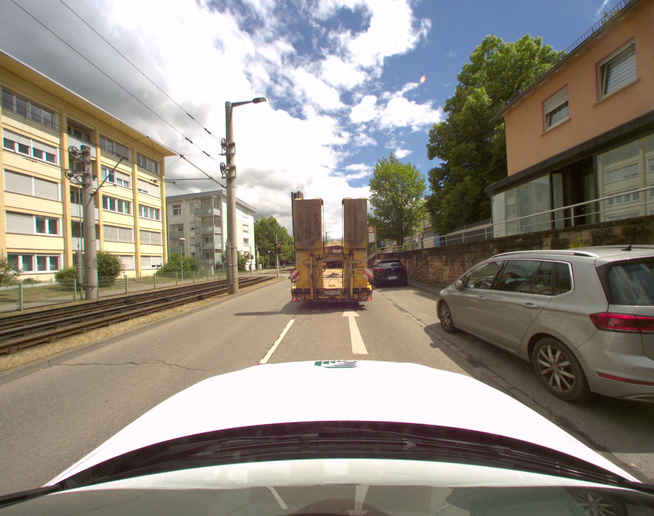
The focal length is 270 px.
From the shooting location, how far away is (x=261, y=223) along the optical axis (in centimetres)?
6573

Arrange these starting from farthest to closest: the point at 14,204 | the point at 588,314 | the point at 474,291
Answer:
the point at 14,204, the point at 474,291, the point at 588,314

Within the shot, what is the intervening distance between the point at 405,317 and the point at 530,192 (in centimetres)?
823

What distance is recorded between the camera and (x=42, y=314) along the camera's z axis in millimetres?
10305

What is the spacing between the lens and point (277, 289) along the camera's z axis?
1479 centimetres

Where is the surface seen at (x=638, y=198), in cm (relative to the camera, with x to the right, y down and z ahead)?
(833, -158, 693)

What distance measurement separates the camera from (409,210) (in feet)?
85.0

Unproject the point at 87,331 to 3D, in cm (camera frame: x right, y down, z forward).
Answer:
(-622, 190, 702)

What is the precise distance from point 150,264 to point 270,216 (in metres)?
40.7

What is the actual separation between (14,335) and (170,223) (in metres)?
47.2

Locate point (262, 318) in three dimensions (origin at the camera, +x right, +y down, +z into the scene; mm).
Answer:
(-1764, 1624, 7278)

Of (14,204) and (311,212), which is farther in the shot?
(14,204)

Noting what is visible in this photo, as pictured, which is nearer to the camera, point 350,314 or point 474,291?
point 474,291

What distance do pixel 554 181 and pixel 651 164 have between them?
2914 millimetres

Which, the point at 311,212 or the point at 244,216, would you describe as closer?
the point at 311,212

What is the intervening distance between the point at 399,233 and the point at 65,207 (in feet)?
88.3

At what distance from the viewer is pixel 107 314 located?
9554 millimetres

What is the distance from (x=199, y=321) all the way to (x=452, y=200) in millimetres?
13983

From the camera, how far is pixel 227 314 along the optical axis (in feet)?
26.3

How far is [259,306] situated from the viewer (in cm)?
930

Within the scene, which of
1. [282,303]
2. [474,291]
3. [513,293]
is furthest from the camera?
[282,303]

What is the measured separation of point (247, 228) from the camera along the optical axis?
53628mm

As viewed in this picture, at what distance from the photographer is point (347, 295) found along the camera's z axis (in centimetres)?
824
